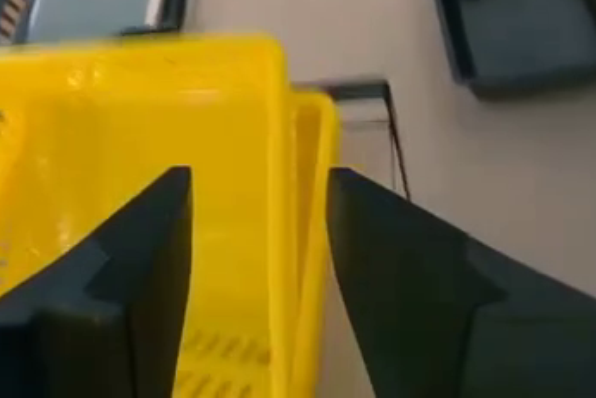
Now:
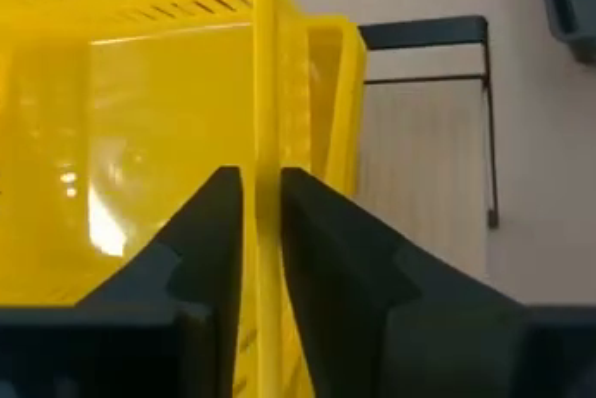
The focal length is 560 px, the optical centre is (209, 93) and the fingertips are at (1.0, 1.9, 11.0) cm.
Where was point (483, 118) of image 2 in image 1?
[392, 159]
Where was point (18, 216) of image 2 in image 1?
[31, 251]
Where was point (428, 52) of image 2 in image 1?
[347, 104]
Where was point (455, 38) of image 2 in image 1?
[366, 93]
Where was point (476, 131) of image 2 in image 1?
[387, 171]
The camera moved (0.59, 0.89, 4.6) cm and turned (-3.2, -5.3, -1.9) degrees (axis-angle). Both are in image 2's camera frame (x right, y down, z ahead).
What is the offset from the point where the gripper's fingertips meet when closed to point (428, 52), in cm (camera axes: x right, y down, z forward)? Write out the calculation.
In image 1: (347, 104)
Lens distortion: small
Without the rotation = (347, 104) rotated by (3.2, 5.3, 1.9) degrees = (404, 78)
Disparity in y = 78 - 52 = 26 px
Pixels from centre = 78 - 93 = -15 px
Depth = (focal length * move down - pixels from centre * move ahead) / disparity = (560 * 0.89 - (-15) * 4.6) / 26 = (498.4 - (-69)) / 26 = 567.4 / 26 = 21.8 cm
Right of the camera = (x - centre x) * depth / focal length = (428 - 209) * 21.8 / 560 = 8.5 cm
Down from the camera = (y - centre y) * depth / focal length = (52 - 93) * 21.8 / 560 = -1.6 cm
Offset = (right, down, depth) - fingertips = (8.5, -1.6, 21.8) - (1.0, 1.9, 11.0) = (7.5, -3.5, 10.8) cm
Is that point where the fingertips would close? no
